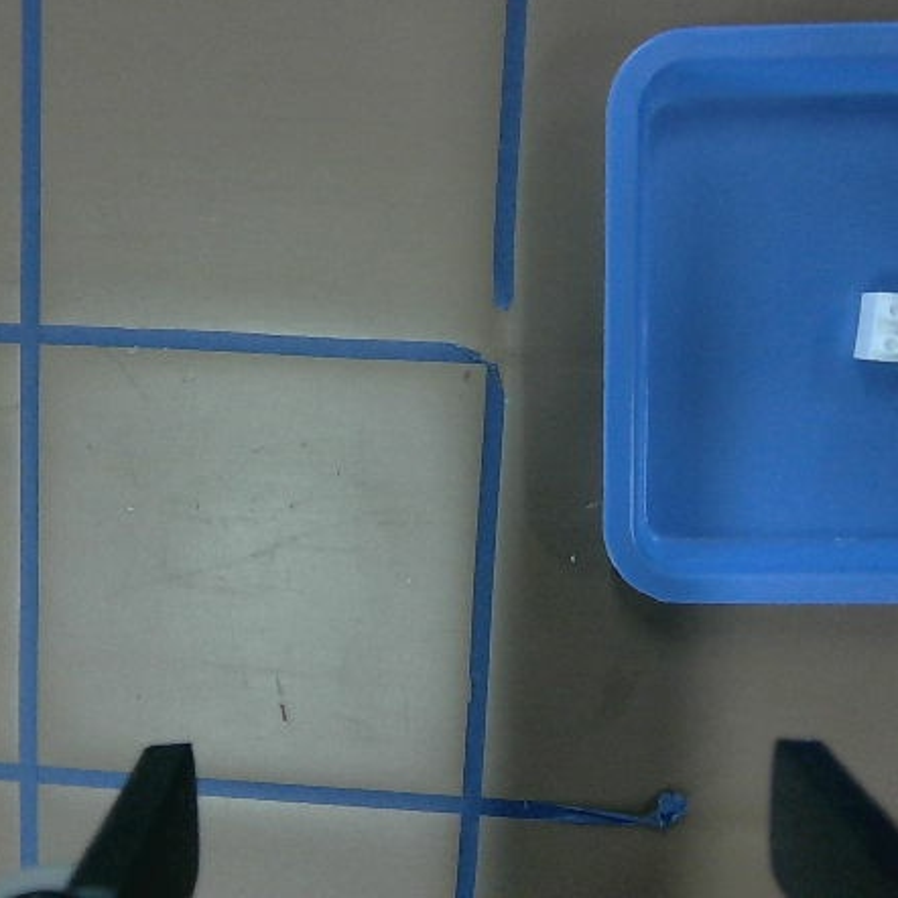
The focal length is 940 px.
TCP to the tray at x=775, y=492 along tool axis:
314 mm
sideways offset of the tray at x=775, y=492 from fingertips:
166 mm to the right
